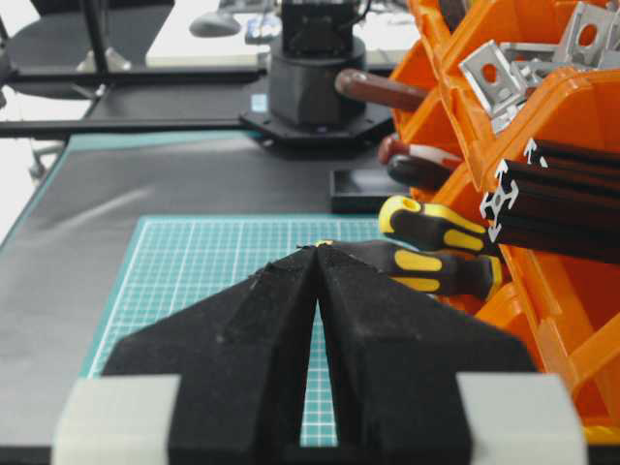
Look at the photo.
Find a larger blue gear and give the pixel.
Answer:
No larger blue gear visible
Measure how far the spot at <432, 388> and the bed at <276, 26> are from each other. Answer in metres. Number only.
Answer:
Not in frame
How much distance separates the camera from the orange container rack at <572, 107> in metres? Number only.
Answer:
0.207
